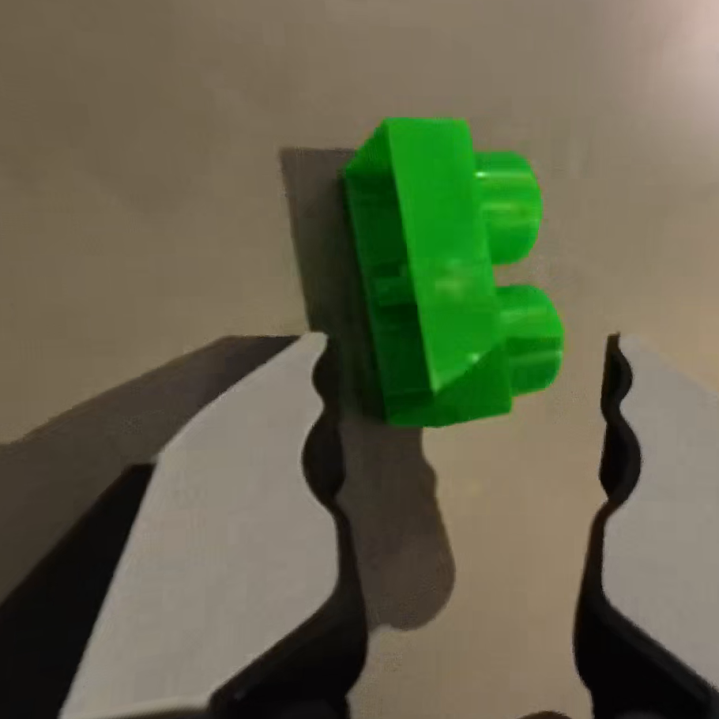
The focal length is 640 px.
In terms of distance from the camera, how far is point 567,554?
174 millimetres

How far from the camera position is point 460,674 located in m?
0.159

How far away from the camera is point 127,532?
85 mm

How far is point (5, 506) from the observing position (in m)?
0.132

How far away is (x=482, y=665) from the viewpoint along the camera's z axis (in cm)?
16.1

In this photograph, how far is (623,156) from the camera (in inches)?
7.58

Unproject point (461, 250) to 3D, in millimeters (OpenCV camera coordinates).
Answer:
(23, -23, 131)

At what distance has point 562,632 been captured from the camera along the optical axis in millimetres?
171

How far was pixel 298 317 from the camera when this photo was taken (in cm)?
15.4

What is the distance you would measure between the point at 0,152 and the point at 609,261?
15.3 cm

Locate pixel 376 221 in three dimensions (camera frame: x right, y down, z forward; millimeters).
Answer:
(6, -29, 139)

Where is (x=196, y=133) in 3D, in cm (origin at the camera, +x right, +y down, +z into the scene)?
(-3.2, -4.9, 15.0)

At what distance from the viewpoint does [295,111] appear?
0.157m
